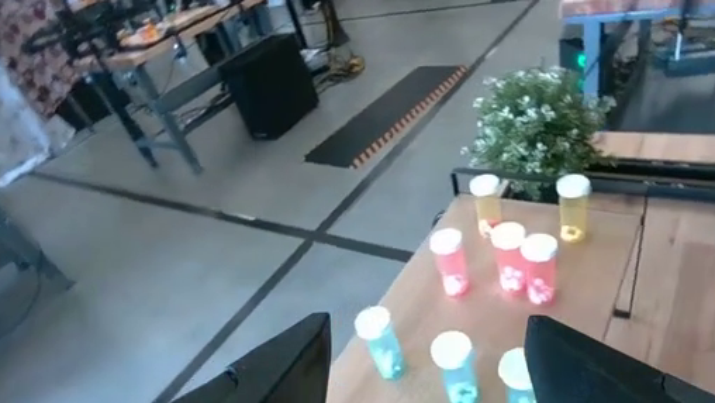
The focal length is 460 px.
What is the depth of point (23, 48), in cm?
371.3
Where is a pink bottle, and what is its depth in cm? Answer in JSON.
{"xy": [541, 244], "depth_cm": 36.1}
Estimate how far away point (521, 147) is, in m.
0.57
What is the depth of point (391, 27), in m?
4.70
